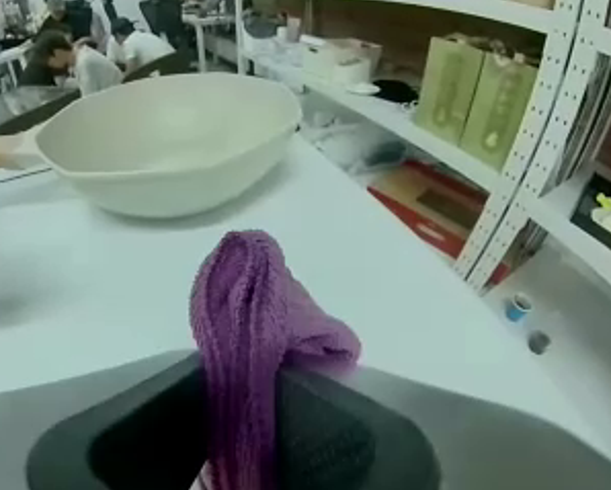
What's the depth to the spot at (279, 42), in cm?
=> 149.8cm
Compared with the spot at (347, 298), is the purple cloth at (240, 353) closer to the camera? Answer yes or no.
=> Yes
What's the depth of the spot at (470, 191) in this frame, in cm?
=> 135.9cm
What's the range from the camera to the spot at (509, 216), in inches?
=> 31.6in
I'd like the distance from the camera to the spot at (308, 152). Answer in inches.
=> 16.8in
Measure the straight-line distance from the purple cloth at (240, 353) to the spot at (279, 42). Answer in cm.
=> 181.7cm
